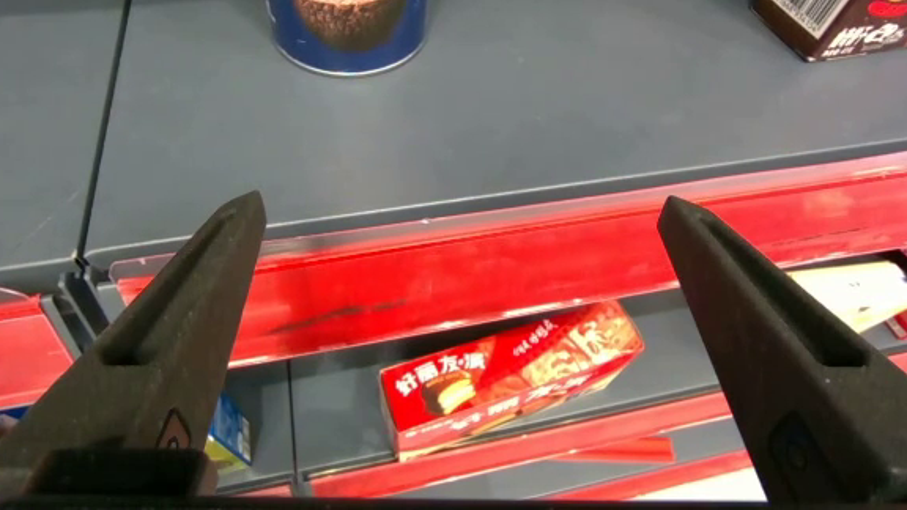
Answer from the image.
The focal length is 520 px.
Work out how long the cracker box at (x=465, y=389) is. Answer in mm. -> Around 229 millimetres, longest side.
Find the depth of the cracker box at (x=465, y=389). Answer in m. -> Looks like 0.430 metres.
